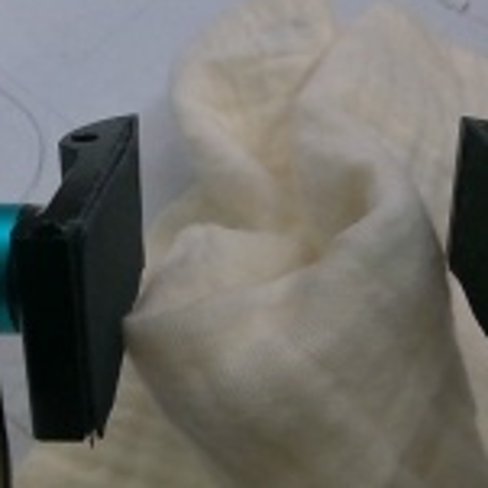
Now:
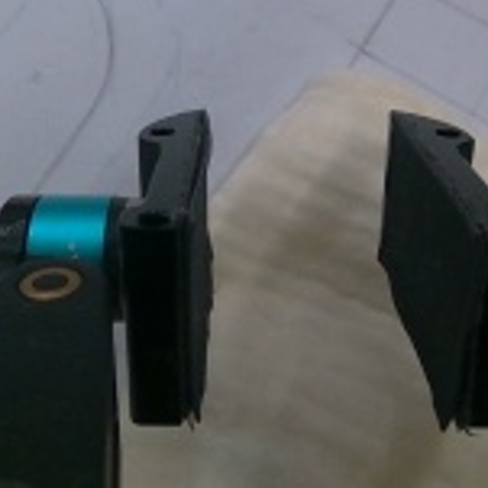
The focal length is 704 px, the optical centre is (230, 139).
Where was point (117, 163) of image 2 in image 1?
hidden
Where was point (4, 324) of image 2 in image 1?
on the gripper
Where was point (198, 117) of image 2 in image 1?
on the gripper
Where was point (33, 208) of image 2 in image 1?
on the gripper
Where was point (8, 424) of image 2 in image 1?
on the gripper
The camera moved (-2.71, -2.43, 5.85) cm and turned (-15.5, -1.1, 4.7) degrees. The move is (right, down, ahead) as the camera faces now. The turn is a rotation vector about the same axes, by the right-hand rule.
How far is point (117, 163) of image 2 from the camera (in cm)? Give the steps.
Match in image 1: hidden, so can't triangulate
Depth ≈ 12.3 cm
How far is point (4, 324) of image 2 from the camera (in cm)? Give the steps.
Match in image 1: it moves with the camera, so can't triangulate
Depth ≈ 6.4 cm
